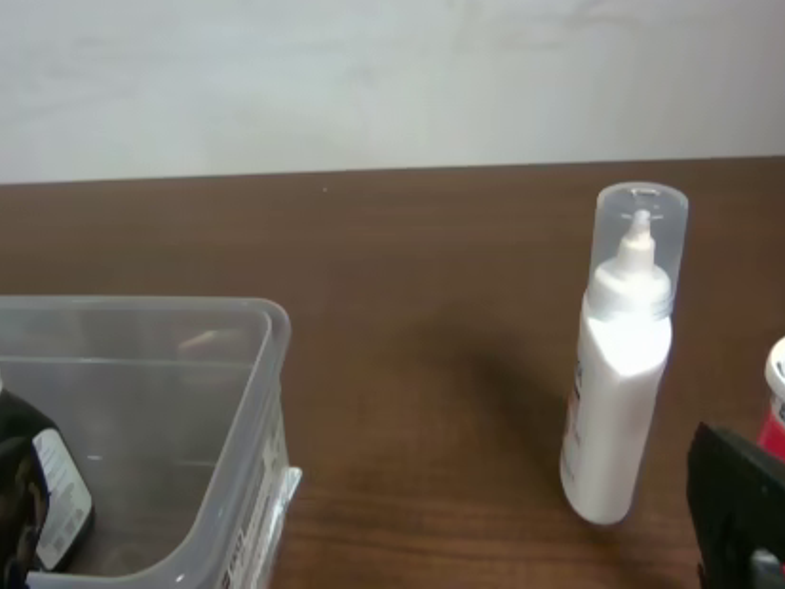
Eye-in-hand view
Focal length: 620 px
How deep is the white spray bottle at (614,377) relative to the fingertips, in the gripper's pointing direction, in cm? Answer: 11.2 cm.
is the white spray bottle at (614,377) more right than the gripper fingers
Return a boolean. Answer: True
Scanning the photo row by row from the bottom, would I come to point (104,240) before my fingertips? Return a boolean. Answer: False.
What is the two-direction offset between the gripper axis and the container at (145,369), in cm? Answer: 9.4 cm left and 10.4 cm down.
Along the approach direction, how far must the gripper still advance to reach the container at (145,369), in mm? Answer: 168 mm.
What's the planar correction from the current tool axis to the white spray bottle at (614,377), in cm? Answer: 9.9 cm right and 6.5 cm down.
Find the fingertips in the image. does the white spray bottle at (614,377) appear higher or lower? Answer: Higher.
